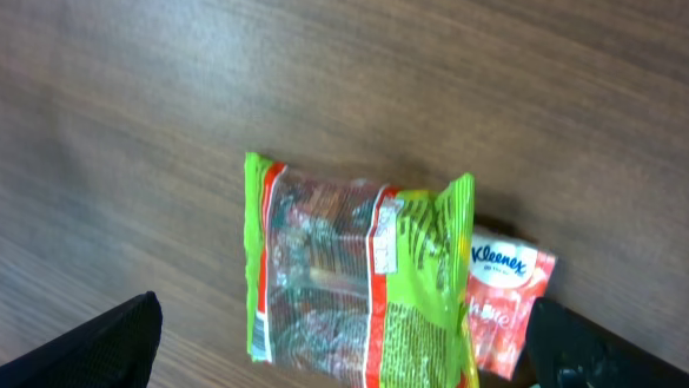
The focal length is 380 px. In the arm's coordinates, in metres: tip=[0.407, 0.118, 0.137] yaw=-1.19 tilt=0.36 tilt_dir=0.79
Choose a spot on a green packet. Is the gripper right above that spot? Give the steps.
Green packet: at (359, 242)
Going straight down, the gripper lands at: (375, 223)
Gap right in the image ≈ -0.007 m
Gap up in the image ≈ -0.010 m
Image right, in the arm's axes = (cos(yaw), sin(yaw)) = (cos(-1.19), sin(-1.19)) = (0.372, -0.928)
Image up, in the arm's axes = (-sin(yaw), cos(yaw)) = (0.928, 0.372)
Move = gap right × image right + gap up × image up = -0.007 × (0.372, -0.928) + (-0.010) × (0.928, 0.372) = (-0.012, 0.003) m
Goal = tip + move = (0.407, 0.118) + (-0.012, 0.003) = (0.395, 0.121) m
Distance to move = √((-0.012)² + 0.003²) = 0.012 m
Lined up (within 0.02 m)? 0.012 < 0.02, so yes
